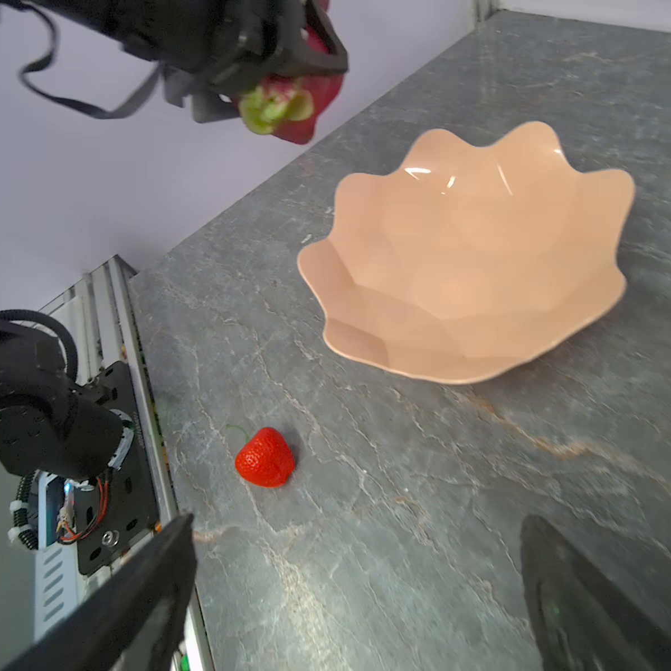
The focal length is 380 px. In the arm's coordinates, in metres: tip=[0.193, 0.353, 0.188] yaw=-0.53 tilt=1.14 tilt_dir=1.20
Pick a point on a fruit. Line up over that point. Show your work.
Fruit: at (302, 110)
Spot straight below the gripper: (446, 589)
Gap right in the image ≈ -0.035 m
Gap up in the image ≈ 0.244 m
Image right, in the arm's axes = (cos(yaw), sin(yaw)) = (cos(-0.53), sin(-0.53)) = (0.863, -0.506)
Image up, in the arm's axes = (-sin(yaw), cos(yaw)) = (0.506, 0.863)
Move = gap right × image right + gap up × image up = -0.035 × (0.863, -0.506) + 0.244 × (0.506, 0.863) = (0.093, 0.228) m
New position = tip + move = (0.193, 0.353) + (0.093, 0.228) = (0.286, 0.581) m
Length of the move = √(0.093² + 0.228²) = 0.246 m
Lined up already (within 0.02 m)? 0.246 ≥ 0.02, so no
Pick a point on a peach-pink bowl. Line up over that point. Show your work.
Peach-pink bowl: at (464, 261)
Spot straight below the gripper: (446, 589)
Gap right in the image ≈ 0.054 m
Gap up in the image ≈ 0.234 m
Image right, in the arm's axes = (cos(yaw), sin(yaw)) = (cos(-0.53), sin(-0.53)) = (0.863, -0.506)
Image up, in the arm's axes = (-sin(yaw), cos(yaw)) = (0.506, 0.863)
Move = gap right × image right + gap up × image up = 0.054 × (0.863, -0.506) + 0.234 × (0.506, 0.863) = (0.165, 0.175) m
New position = tip + move = (0.193, 0.353) + (0.165, 0.175) = (0.358, 0.528) m
Length of the move = √(0.165² + 0.175²) = 0.241 m
Lined up already (within 0.02 m)? 0.241 ≥ 0.02, so no
